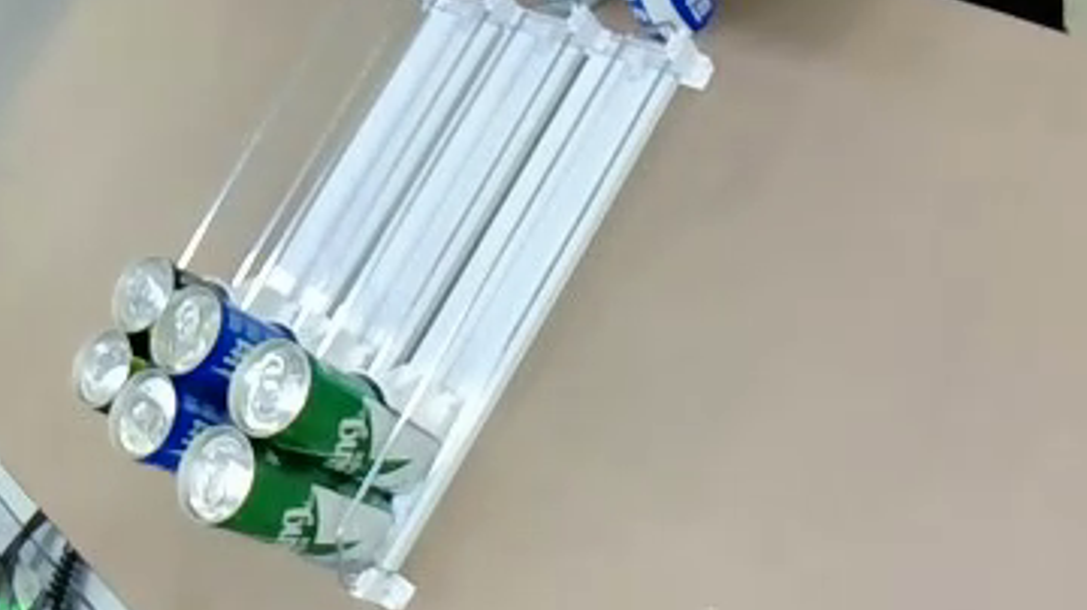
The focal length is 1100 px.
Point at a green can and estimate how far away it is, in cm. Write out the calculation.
Position in the image: (240, 490)
Edges: (265, 543), (300, 469)
Size in pixels = sqrt((300 - 265)^2 + (543 - 469)^2) = 82 px
True size ≈ 4.4 cm
Depth = focal length * true size / size in pixels = 1100 * 4.4 / 82 = 59.0 cm
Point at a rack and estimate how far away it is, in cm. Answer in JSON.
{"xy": [421, 246], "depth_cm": 71.2}
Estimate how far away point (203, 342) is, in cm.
59.1
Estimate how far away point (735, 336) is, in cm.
57.7
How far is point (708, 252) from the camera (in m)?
0.604
